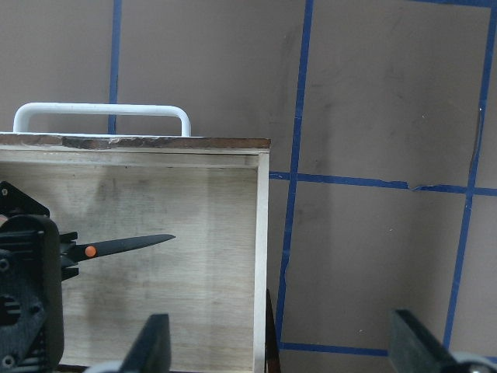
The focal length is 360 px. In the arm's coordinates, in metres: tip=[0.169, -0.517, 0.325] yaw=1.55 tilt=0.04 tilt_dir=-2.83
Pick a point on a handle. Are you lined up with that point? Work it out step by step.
Handle: pixel (29, 109)
Going straight down, the gripper lands at: (266, 240)
Offset right in the picture ≈ -0.221 m
Offset up in the picture ≈ 0.125 m
Picture right, in the arm's axes = (cos(yaw), sin(yaw)) = (cos(1.55), sin(1.55)) = (0.021, 1.000)
Picture up, in the arm's axes = (-sin(yaw), cos(yaw)) = (-1.000, 0.021)
Move = offset right × picture right + offset up × picture up = -0.221 × (0.021, 1.000) + 0.125 × (-1.000, 0.021) = (-0.130, -0.218) m
New position = tip + move = (0.169, -0.517) + (-0.130, -0.218) = (0.039, -0.735) m
Length of the move = √((-0.130)² + (-0.218)²) = 0.254 m
Lined up (within 0.02 m)? 0.254 ≥ 0.02, so no
